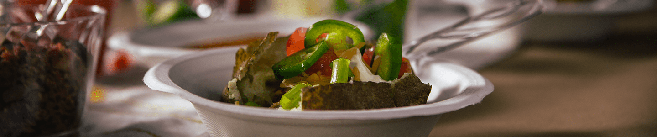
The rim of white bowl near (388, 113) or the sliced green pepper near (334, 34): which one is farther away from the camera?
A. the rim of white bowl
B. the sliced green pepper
B.
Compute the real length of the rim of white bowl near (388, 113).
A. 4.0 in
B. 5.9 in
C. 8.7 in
B.
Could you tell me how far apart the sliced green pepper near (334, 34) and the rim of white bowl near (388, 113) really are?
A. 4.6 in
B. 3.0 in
B.
